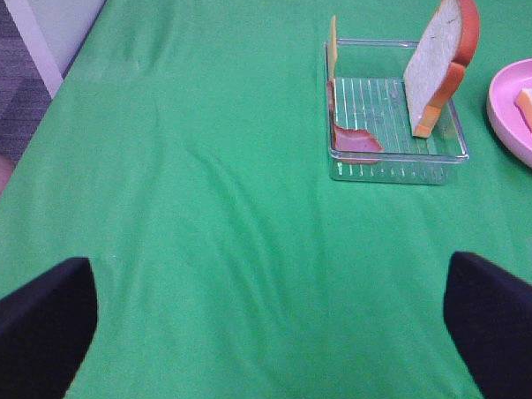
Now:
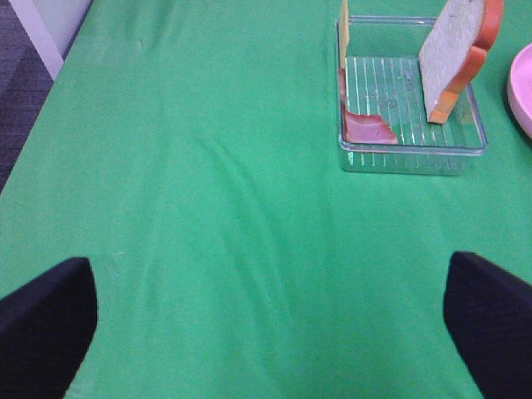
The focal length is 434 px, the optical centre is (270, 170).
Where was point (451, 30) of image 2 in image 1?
[431, 49]
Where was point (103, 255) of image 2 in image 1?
[97, 258]
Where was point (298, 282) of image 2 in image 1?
[290, 284]
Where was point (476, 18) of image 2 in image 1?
[455, 36]
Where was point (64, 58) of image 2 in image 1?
[64, 77]
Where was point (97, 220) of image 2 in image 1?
[92, 225]
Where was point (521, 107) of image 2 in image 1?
[500, 121]
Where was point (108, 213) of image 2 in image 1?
[103, 218]
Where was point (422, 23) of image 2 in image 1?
[405, 46]
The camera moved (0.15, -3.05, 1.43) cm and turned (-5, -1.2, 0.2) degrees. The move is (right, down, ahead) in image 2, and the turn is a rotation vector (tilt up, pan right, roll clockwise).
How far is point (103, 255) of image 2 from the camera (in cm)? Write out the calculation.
In image 1: (97, 258)
Lens distortion: small
Without the rotation = (97, 258) rotated by (5, 1.2, -0.2) degrees = (110, 219)
Parallax in y = 219 − 255 = -36 px
Pixels from centre = 219 − 170 = 49 px
Depth = (focal length × move down − pixels from centre × move ahead) / parallax = (434 × (-3.05) − 49 × 1.43) / (-36) = (-1323.7 − 70.07) / (-36) = -1393.77 / (-36) = 38.7 cm
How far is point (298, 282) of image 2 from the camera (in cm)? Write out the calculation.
In image 1: (290, 284)
Lens distortion: small
Without the rotation = (290, 284) rotated by (5, 1.2, -0.2) degrees = (299, 244)
Parallax in y = 244 − 282 = -38 px
Pixels from centre = 244 − 170 = 74 px
Depth = (focal length × move down − pixels from centre × move ahead) / parallax = (434 × (-3.05) − 74 × 1.43) / (-38) = (-1323.7 − 105.82) / (-38) = -1429.52 / (-38) = 37.6 cm
